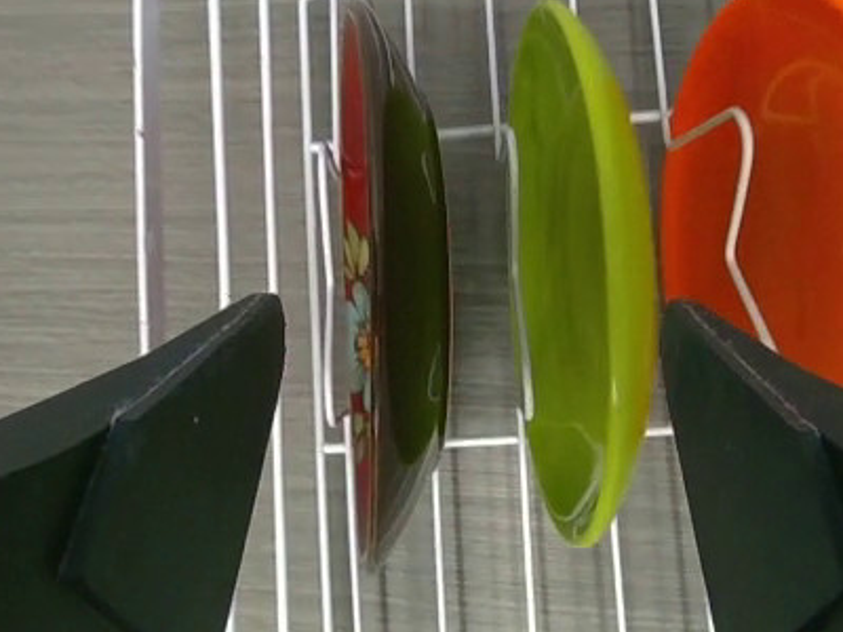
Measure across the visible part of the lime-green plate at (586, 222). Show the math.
Physical size ~ 12.3 cm
Opposite edges: (574, 16), (599, 538)
Size in pixels = sqrt((599 - 574)**2 + (538 - 16)**2) = 523 px
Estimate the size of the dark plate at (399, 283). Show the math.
Physical size ~ 11.2 cm
Opposite edges: (383, 33), (409, 512)
Size in pixels = sqrt((409 - 383)**2 + (512 - 33)**2) = 480 px
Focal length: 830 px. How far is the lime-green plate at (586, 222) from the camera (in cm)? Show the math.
Depth = focal length * physical size / size in pixels = 830 * 12.3 / 523 = 19.5 cm
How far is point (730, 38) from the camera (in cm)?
24.5
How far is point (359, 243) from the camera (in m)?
0.166
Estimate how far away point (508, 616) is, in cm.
30.0
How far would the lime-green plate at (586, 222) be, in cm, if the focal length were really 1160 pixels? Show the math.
Depth = focal length * physical size / size in pixels = 1160 * 12.3 / 523 = 27.3 cm
